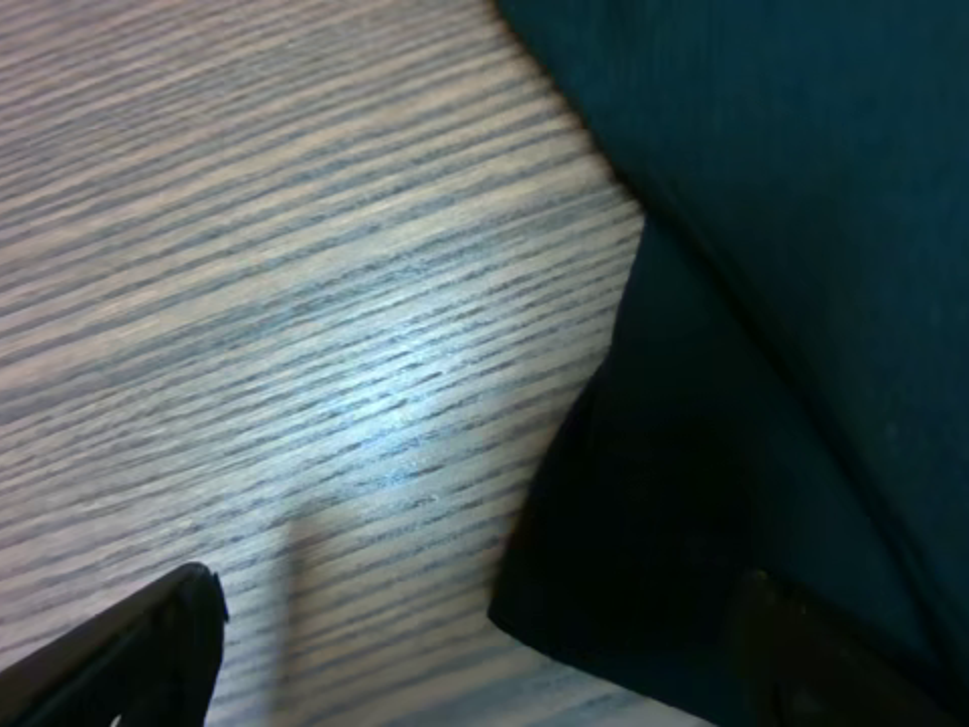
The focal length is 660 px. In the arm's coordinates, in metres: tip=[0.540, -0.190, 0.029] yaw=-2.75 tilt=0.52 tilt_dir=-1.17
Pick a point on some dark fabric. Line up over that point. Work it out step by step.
Dark fabric: at (848, 425)
Going straight down, the gripper lands at: (476, 557)
Gap right in the image ~ 0.068 m
Gap up in the image ~ 0.025 m
Image right, in the arm's axes = (cos(yaw), sin(yaw)) = (cos(-2.75), sin(-2.75)) = (-0.924, -0.382)
Image up, in the arm's axes = (-sin(yaw), cos(yaw)) = (0.382, -0.924)
Move = gap right * image right + gap up * image up = 0.068 * (-0.924, -0.382) + 0.025 * (0.382, -0.924) = (-0.053, -0.049) m
Target = tip + move = (0.540, -0.190) + (-0.053, -0.049) = (0.487, -0.239) m
Length of the move = sqrt((-0.053)**2 + (-0.049)**2) = 0.072 m
Lined up before moving (within 0.02 m)? 0.072 >= 0.02, so no
